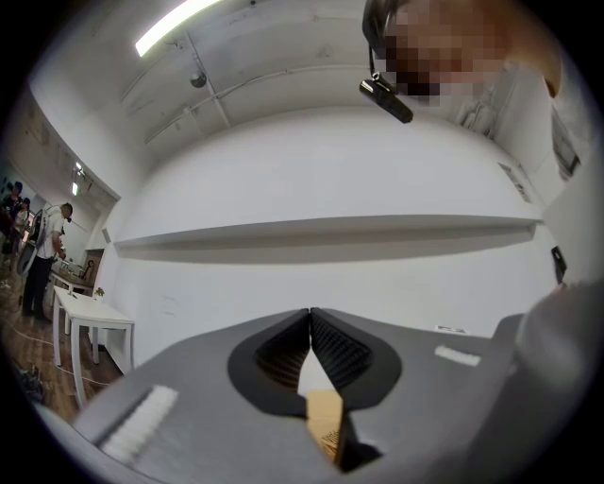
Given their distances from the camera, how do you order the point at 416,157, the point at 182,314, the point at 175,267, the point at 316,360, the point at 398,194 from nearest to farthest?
the point at 316,360, the point at 398,194, the point at 182,314, the point at 416,157, the point at 175,267

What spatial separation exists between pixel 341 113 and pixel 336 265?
4.845 ft

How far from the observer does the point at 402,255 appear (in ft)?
2.084

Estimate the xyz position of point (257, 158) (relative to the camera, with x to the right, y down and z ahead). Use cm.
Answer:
(-33.9, -59.4, 91.0)

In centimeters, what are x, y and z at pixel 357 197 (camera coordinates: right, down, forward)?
(24.7, -20.5, 62.5)

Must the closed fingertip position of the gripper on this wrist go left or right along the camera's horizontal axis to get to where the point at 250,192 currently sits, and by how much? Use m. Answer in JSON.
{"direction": "left", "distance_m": 0.311}

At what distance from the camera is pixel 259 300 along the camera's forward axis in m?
0.650

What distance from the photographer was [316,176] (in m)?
0.724

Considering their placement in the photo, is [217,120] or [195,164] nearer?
[195,164]

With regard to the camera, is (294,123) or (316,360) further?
(294,123)

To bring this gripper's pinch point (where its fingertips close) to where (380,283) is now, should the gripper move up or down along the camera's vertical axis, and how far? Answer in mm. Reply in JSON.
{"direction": "down", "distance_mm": 143}

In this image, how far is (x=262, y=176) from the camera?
79.8 cm

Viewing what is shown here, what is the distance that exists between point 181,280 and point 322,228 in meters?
0.965

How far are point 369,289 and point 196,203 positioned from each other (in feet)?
3.754

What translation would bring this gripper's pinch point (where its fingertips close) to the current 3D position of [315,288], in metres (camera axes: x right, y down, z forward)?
(0.045, 0.169, 0.529)

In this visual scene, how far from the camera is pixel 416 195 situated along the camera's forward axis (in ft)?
1.922

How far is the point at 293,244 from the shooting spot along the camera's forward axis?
75.3 centimetres

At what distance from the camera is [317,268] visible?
67.8 centimetres

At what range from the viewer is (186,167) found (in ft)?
3.741

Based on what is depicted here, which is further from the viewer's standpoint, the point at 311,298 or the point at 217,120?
the point at 217,120

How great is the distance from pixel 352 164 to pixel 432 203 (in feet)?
1.575

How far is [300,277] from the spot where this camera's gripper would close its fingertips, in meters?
0.577

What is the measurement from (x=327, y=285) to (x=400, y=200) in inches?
20.87

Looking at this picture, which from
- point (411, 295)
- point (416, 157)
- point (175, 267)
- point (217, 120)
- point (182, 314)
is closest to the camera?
point (411, 295)

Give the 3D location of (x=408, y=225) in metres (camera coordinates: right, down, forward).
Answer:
(0.527, -0.079, 0.627)

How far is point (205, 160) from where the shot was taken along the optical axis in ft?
3.606

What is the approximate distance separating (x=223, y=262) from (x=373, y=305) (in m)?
0.829
